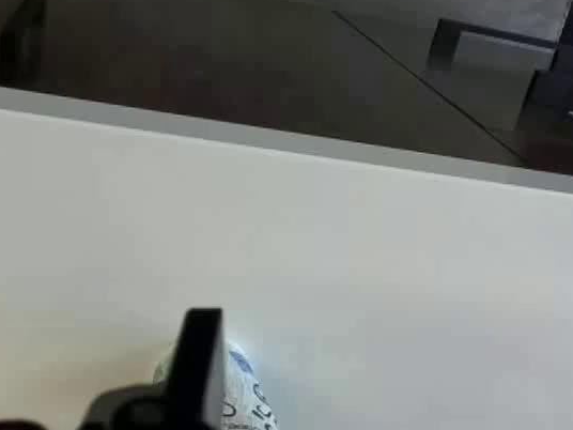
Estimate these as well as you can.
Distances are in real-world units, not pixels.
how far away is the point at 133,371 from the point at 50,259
around 8.7 centimetres
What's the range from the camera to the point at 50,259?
around 43.1 centimetres
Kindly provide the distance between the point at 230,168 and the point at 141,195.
around 5.0 centimetres
